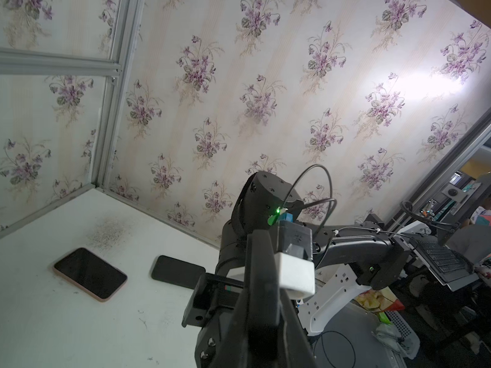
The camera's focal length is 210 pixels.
1. What's the span of the phone near (81, 267) along its longest direction? I need it in inches. Tell me briefly.
Around 5.9 inches, longest side.
2. What's the depth of the phone near (81, 267) in this frame? I need it in inches. Answer in a sentence.
It's 20.0 inches away.
